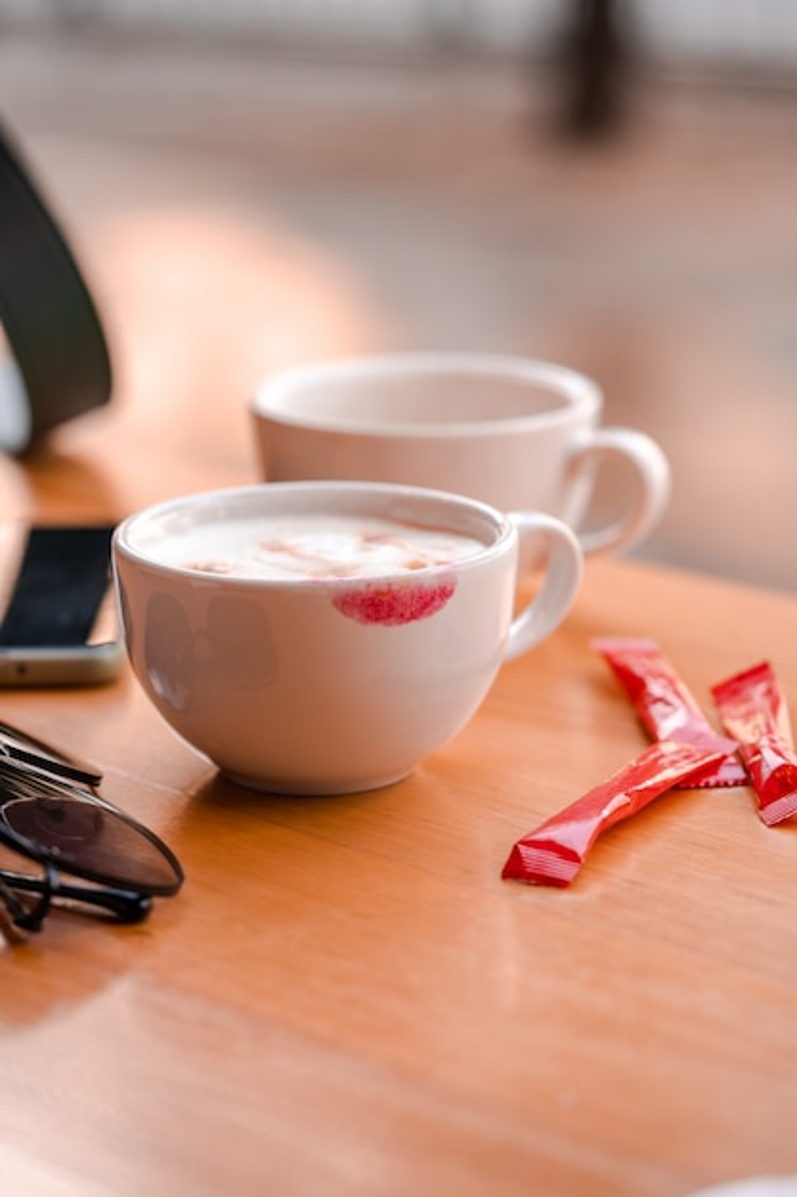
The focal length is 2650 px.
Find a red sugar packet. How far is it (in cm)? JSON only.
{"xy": [603, 813], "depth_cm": 63.7}
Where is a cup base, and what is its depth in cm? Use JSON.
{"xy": [312, 784], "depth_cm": 65.5}
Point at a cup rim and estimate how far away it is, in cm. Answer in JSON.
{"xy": [316, 496], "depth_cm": 69.8}
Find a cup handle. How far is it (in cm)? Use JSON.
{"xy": [553, 580], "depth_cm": 71.0}
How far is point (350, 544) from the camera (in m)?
0.673
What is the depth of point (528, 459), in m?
0.794
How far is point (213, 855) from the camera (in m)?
0.632
